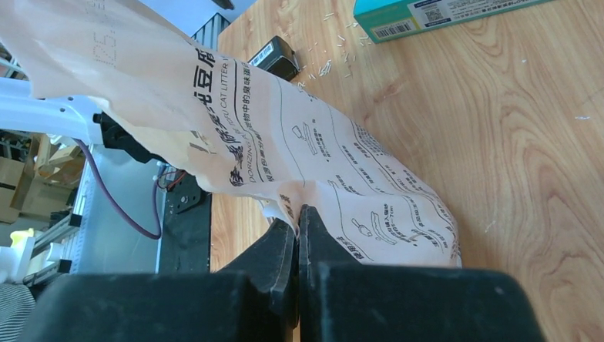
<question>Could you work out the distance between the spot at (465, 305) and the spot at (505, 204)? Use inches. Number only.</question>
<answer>9.7</answer>
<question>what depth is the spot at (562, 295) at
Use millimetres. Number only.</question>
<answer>205</answer>
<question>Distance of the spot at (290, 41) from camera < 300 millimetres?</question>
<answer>No.</answer>
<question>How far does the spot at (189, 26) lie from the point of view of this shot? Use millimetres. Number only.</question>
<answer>695</answer>
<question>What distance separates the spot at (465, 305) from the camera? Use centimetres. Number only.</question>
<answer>3.2</answer>
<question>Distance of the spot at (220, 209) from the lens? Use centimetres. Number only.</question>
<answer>45.7</answer>
